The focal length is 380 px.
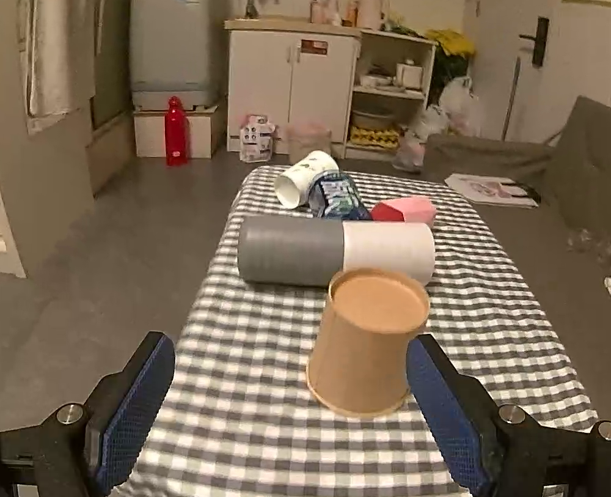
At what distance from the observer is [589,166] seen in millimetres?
1019

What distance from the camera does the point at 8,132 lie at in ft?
2.887

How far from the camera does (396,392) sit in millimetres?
264

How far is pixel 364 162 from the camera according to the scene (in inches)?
87.52

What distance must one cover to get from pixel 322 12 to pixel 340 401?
7.186ft

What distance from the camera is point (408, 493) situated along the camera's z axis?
211 millimetres

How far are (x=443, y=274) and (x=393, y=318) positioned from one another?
0.745 ft

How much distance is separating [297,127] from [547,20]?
1.473 meters

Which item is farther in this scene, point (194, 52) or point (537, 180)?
point (194, 52)

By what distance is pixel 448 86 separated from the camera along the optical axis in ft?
6.830

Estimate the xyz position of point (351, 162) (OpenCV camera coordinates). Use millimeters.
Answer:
(275, -511, 2207)

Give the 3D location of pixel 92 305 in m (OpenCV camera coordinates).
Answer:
(-0.643, 0.178, 1.004)

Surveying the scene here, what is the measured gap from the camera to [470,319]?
37.4 centimetres

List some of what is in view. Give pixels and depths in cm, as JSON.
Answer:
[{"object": "pink box", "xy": [405, 210], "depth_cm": 44.3}, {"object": "blue packet", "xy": [332, 194], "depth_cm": 45.3}, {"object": "checked tablecloth", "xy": [279, 433], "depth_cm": 24.9}, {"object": "brown paper cup", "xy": [367, 346], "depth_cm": 23.5}, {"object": "white cup", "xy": [303, 186], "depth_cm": 51.6}]

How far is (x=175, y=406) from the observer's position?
0.256 m

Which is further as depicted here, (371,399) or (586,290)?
(586,290)

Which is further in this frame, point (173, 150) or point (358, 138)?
point (358, 138)

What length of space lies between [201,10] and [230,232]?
1742mm
